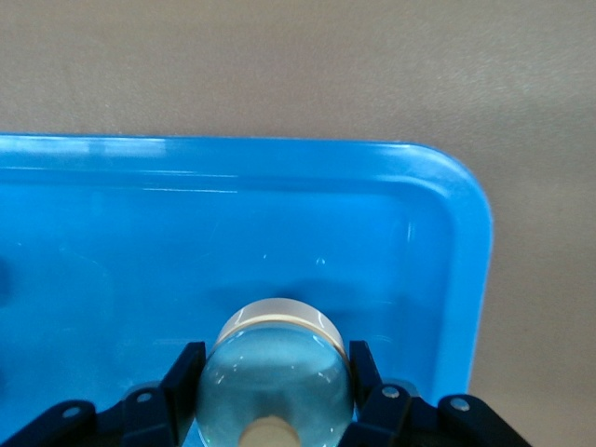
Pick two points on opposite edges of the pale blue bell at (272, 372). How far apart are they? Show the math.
True size ≈ 5.4 cm
Endpoints: (202, 372), (349, 372)
Size in pixels = 349 − 202 = 147 px
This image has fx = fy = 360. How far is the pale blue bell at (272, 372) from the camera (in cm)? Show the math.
Distance from the camera = focal length × true size / size in pixels = 360 × 5.4 / 147 = 13.2 cm
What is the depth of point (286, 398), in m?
0.120
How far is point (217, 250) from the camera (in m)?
0.172
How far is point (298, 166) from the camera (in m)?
0.132
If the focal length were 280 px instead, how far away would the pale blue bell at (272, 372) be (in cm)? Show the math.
Distance from the camera = focal length × true size / size in pixels = 280 × 5.4 / 147 = 10.3 cm
